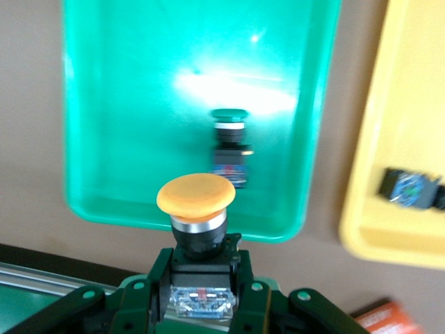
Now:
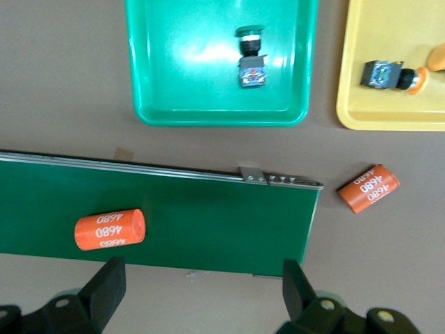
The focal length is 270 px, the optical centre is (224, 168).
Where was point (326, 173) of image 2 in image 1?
hidden
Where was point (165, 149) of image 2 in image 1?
[106, 246]
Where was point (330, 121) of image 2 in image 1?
[332, 236]
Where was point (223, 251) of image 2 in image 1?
out of view
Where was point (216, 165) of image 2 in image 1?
hidden
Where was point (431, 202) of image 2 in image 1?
out of view
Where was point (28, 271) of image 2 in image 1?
out of view
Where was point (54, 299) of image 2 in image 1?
on the gripper
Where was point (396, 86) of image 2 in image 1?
[429, 206]
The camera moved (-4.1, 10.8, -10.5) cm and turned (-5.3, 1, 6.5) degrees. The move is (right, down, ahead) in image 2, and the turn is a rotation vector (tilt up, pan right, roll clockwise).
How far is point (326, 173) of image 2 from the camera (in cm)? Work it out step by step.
Match in image 1: hidden, so can't triangulate
Depth ≈ 44.5 cm
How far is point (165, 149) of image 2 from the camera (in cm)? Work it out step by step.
Match in image 1: (106, 246)
Lens distortion: small
Corrected for the turn = (106, 246) rotated by (5.3, -1, -6.5) degrees = (111, 233)
Disparity in y = 233 − 149 = 84 px
Pixels from centre = 233 − 168 = 65 px
Depth = (focal length × move down − pixels from centre × move ahead) / disparity = (270 × 10.8 − 65 × (-10.5)) / 84 = (2916 − (-682.5)) / 84 = 3598.5 / 84 = 42.8 cm
